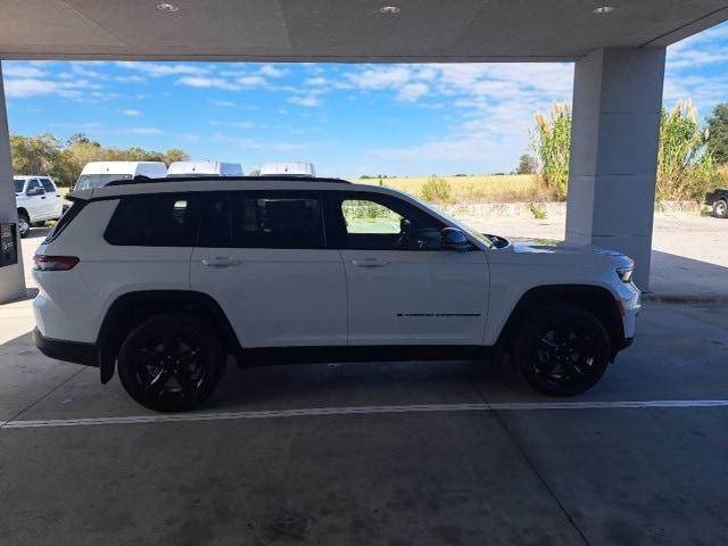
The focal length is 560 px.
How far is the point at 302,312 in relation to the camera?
14.7ft

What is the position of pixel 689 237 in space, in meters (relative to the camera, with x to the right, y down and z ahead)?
(10.15, -1.12, 17.44)

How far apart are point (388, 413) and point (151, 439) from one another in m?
1.78

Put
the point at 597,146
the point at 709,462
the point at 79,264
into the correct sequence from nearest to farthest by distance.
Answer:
the point at 709,462
the point at 79,264
the point at 597,146

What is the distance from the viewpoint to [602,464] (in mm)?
3602

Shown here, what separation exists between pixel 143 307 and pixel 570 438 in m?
3.37

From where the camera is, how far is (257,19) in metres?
6.70

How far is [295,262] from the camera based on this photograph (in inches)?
174

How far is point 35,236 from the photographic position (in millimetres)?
19250

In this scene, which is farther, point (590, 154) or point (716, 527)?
point (590, 154)

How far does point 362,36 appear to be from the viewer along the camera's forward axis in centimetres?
746

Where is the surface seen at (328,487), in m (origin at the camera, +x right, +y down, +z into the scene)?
(-0.22, 1.29, 3.37)

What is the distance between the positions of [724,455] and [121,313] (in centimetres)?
442

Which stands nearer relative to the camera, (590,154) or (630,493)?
(630,493)

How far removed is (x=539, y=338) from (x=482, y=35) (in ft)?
15.1

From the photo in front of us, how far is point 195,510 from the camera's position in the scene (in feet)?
10.3

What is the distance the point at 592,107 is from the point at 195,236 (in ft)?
21.8

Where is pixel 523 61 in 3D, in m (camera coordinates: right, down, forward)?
(2.56, -3.38, 8.96)

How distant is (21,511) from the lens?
3129 millimetres

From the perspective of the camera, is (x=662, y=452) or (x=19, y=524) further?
(x=662, y=452)

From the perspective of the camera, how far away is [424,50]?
8.22 metres

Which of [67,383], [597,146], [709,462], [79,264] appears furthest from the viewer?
[597,146]

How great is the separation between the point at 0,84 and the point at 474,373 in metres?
8.13
